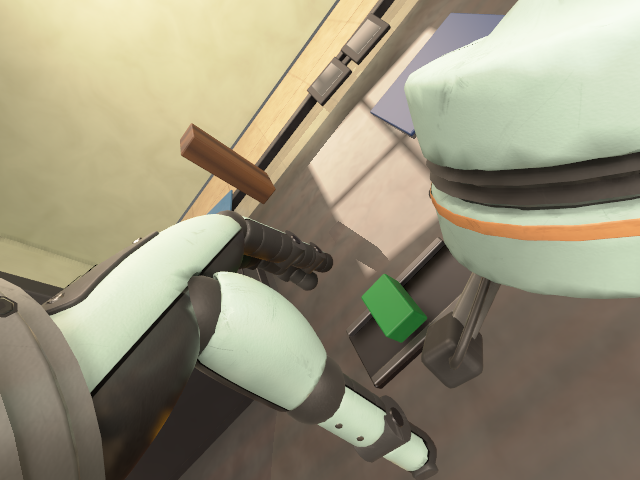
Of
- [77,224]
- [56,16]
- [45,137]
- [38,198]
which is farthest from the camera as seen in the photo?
[77,224]

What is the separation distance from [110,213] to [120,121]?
1.030 meters

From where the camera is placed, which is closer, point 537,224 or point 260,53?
point 537,224

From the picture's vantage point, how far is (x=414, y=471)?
0.346 feet

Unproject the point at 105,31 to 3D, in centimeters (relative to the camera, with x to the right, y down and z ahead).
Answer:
(-180.9, -175.9, 279.3)

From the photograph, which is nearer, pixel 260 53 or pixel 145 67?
pixel 145 67

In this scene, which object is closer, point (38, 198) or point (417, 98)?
point (417, 98)

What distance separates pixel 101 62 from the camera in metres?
2.896

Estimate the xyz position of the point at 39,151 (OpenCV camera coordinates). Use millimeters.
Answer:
(-2624, -828, 3098)

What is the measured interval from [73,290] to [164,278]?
1.6 cm

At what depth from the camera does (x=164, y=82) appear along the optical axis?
10.292 ft

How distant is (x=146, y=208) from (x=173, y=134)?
0.918 m

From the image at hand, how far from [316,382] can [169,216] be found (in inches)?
165.33

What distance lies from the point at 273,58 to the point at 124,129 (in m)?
1.629

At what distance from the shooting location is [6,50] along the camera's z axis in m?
2.652

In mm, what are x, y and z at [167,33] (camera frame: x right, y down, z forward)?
(-1355, -1835, 2943)

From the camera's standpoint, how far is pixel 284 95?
10.414 feet

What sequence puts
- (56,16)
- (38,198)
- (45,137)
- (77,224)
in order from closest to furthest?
(56,16)
(45,137)
(38,198)
(77,224)

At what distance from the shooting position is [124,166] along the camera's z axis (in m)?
3.420

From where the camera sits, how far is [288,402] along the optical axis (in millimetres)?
82

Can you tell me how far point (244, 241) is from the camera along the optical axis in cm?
11.3

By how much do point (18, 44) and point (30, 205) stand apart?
1473 millimetres

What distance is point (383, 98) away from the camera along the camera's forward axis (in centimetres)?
52.3
